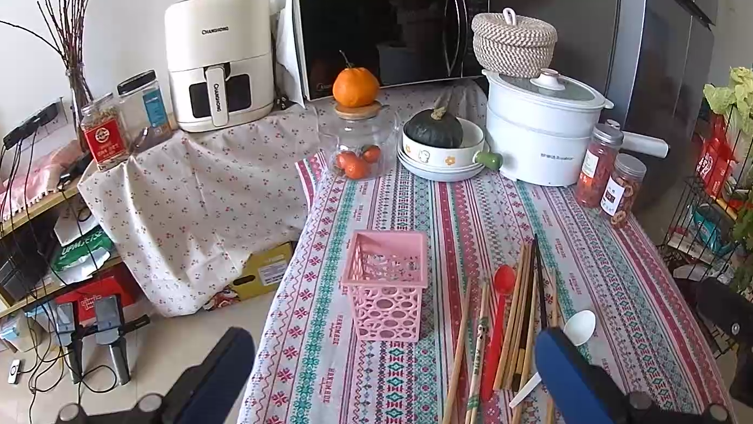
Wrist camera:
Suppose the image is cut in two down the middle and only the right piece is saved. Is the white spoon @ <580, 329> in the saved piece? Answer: yes
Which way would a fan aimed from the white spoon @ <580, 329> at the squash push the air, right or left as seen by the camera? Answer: left
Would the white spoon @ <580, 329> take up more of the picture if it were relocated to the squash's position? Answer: no
